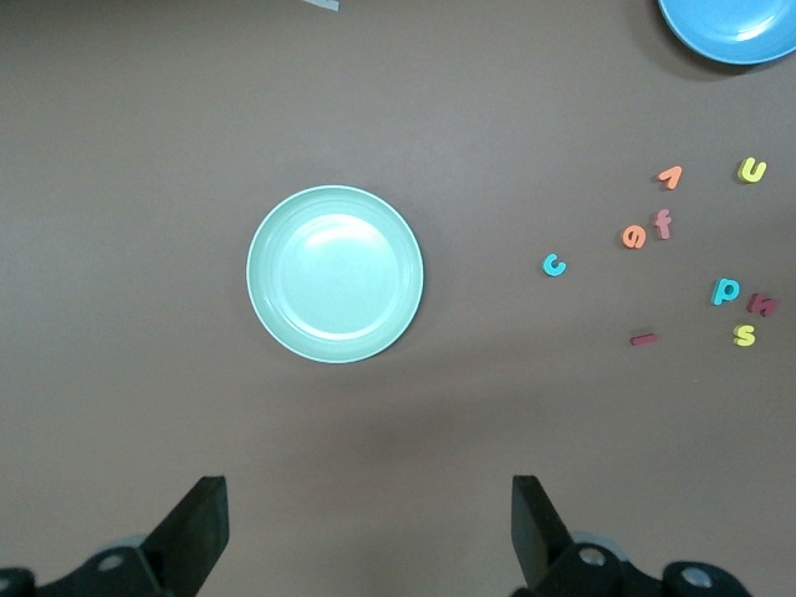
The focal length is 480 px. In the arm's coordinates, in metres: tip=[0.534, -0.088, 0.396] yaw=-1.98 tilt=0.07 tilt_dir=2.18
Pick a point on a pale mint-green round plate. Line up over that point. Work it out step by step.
Pale mint-green round plate: at (336, 261)
Spot straight below the gripper: (404, 310)
Offset right in the image ≈ -0.077 m
Offset up in the image ≈ 0.055 m
Image right, in the arm's axes = (cos(yaw), sin(yaw)) = (cos(-1.98), sin(-1.98)) = (-0.398, -0.917)
Image up, in the arm's axes = (-sin(yaw), cos(yaw)) = (0.917, -0.398)
Move = offset right × image right + offset up × image up = -0.077 × (-0.398, -0.917) + 0.055 × (0.917, -0.398) = (0.081, 0.049) m
Target = tip + move = (0.534, -0.088) + (0.081, 0.049) = (0.615, -0.039) m
Distance to move = √(0.081² + 0.049²) = 0.095 m
Lined up to begin with (within 0.02 m)? 0.095 ≥ 0.02, so no
